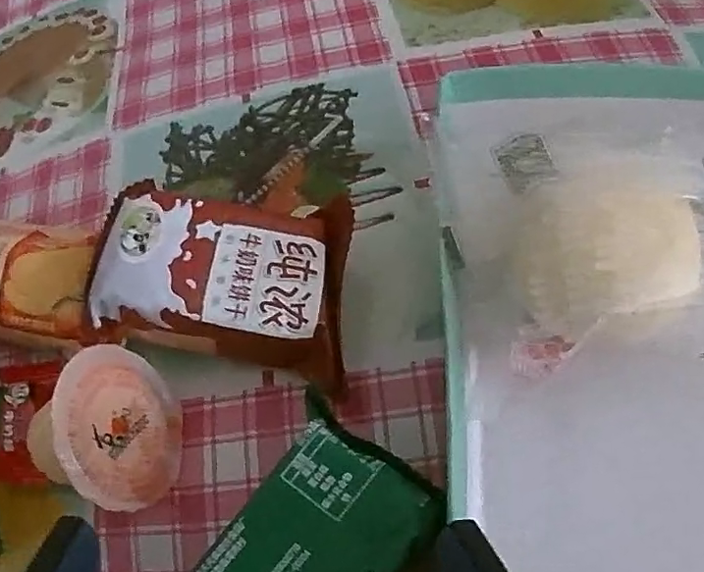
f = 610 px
The distance between the lens and the surface at (335,83) is 228 mm.
From the viewpoint of this photo, the surface at (390,328) is 180 mm away.
The range from the camera to the surface at (353,553) is 130 mm.
